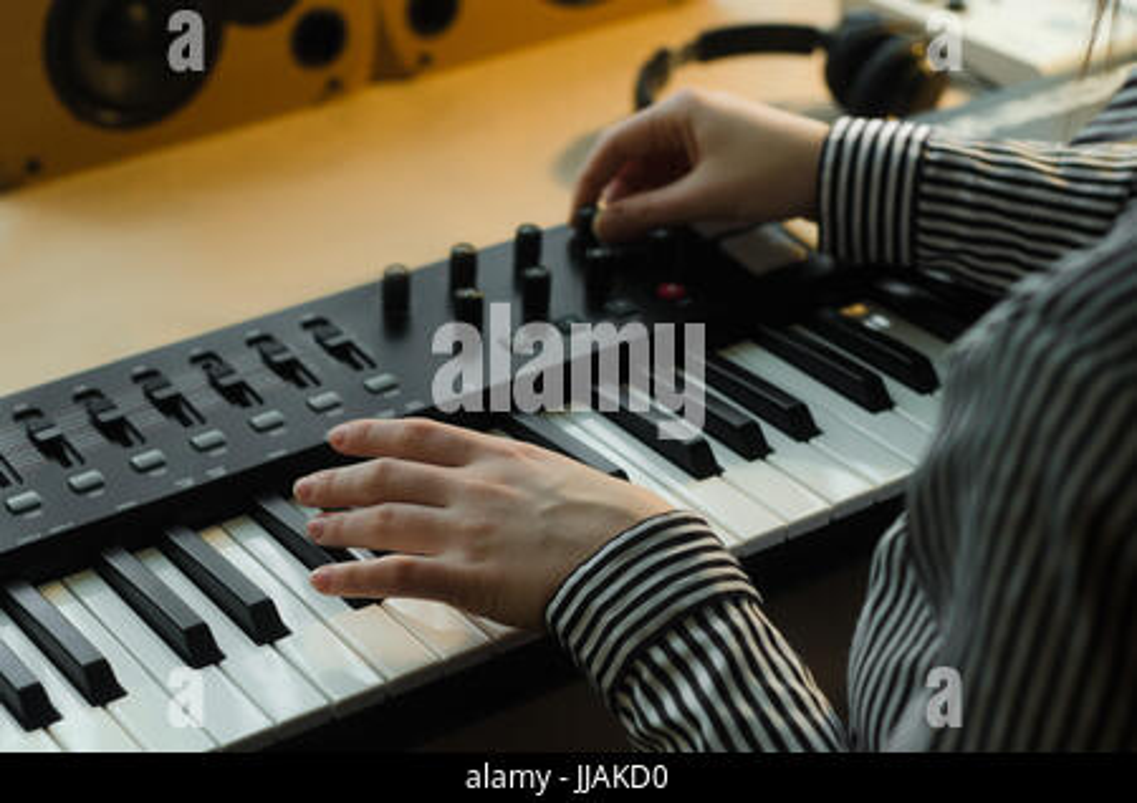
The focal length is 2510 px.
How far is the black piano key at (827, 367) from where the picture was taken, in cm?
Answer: 129.8 centimeters.
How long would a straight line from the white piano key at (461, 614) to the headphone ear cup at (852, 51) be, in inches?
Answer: 21.3 inches.
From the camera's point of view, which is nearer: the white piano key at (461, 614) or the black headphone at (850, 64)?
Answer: The white piano key.
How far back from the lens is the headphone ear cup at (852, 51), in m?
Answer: 1.521 meters.
